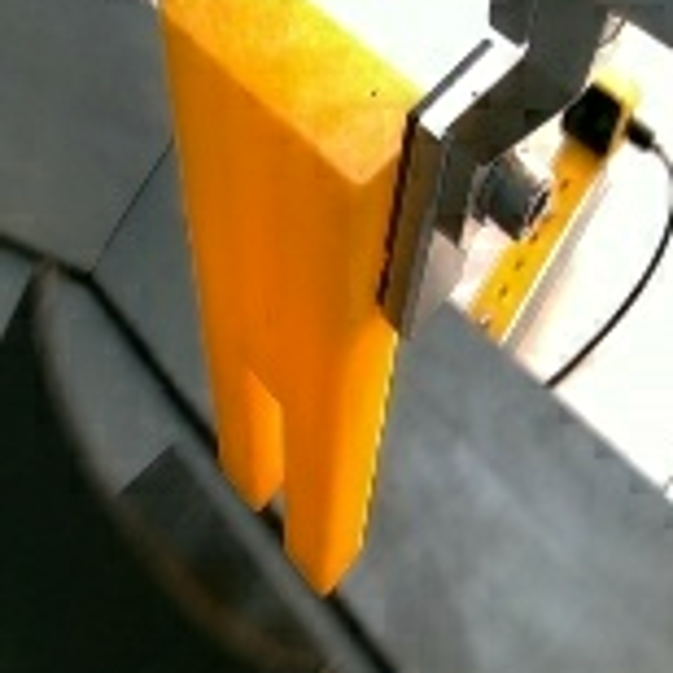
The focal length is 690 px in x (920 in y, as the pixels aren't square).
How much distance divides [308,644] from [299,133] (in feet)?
0.563

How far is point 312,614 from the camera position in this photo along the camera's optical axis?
1.192 ft

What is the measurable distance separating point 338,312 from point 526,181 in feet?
0.132

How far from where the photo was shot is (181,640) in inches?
6.02

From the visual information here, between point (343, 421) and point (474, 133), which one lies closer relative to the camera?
point (474, 133)

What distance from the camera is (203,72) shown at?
122mm

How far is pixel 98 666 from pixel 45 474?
0.135 ft

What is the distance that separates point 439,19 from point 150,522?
1.689 ft

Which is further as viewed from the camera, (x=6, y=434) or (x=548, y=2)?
(x=6, y=434)

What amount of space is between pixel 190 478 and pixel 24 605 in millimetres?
105

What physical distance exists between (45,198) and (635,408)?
453 mm

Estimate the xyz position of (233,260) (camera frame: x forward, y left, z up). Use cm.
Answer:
(15.0, 2.3, 1.3)

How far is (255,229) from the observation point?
5.38 inches

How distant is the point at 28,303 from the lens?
0.188 m

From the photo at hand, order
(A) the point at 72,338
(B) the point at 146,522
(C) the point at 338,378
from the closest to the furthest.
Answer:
(C) the point at 338,378
(B) the point at 146,522
(A) the point at 72,338

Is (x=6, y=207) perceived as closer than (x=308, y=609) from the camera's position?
No

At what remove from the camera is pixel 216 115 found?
0.126 meters

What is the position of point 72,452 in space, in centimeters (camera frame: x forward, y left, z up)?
(17.4, 6.9, -2.3)

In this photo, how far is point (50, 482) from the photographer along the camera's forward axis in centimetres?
17.6

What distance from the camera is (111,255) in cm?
49.9

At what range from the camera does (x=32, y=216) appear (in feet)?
1.436

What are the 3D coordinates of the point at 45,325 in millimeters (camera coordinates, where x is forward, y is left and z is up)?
(187, 83, 2)

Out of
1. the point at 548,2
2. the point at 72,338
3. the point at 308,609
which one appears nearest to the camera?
the point at 548,2
